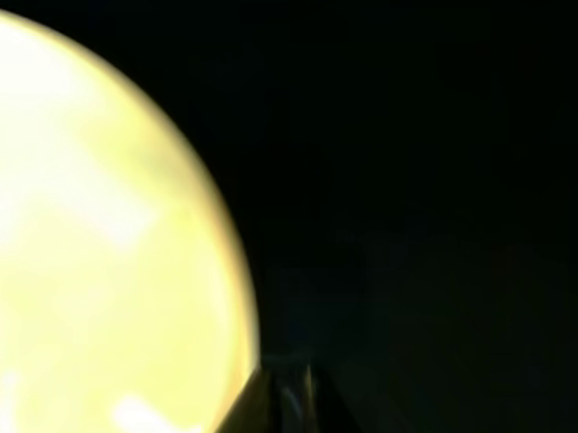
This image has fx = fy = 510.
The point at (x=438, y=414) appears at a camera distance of seven inches.
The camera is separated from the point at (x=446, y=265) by six inches.
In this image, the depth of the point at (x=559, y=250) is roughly six inches.
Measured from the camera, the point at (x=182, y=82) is six inches away.
